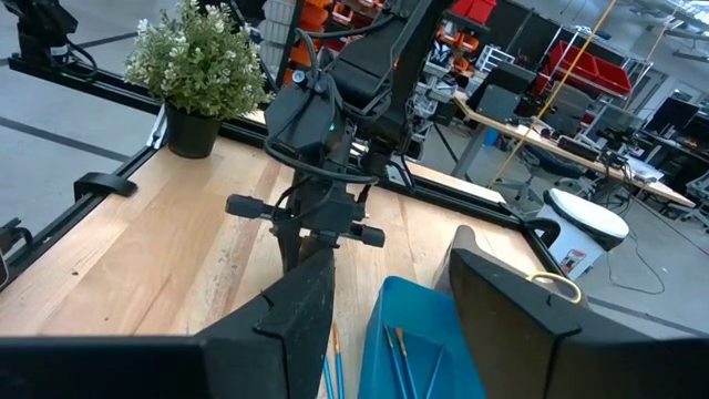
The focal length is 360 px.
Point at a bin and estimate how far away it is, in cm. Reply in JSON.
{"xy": [594, 228], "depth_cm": 187.5}
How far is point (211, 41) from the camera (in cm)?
46.4
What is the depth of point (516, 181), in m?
3.52
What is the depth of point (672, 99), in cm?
452.2
